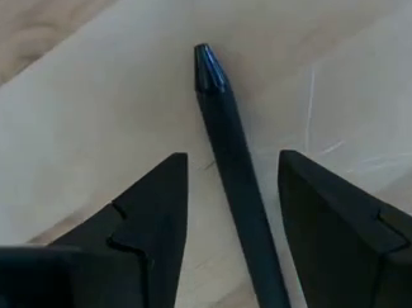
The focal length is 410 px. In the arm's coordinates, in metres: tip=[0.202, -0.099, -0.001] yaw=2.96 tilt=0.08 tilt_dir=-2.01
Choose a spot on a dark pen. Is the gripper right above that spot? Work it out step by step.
Dark pen: at (233, 185)
Where the gripper would land: (233, 161)
Gap right in the picture ≈ 0.000 m
Gap up in the picture ≈ -0.007 m
Picture right, in the arm's axes = (cos(yaw), sin(yaw)) = (cos(2.96), sin(2.96)) = (-0.984, 0.181)
Picture up, in the arm's axes = (-sin(yaw), cos(yaw)) = (-0.181, -0.984)
Move = gap right × picture right + gap up × picture up = 0.000 × (-0.984, 0.181) + (-0.007) × (-0.181, -0.984) = (0.001, 0.007) m
Target = tip + move = (0.202, -0.099) + (0.001, 0.007) = (0.203, -0.092) m
Length of the move = √(0.001² + 0.007²) = 0.007 m
Lined up (within 0.02 m)? 0.007 < 0.02, so yes
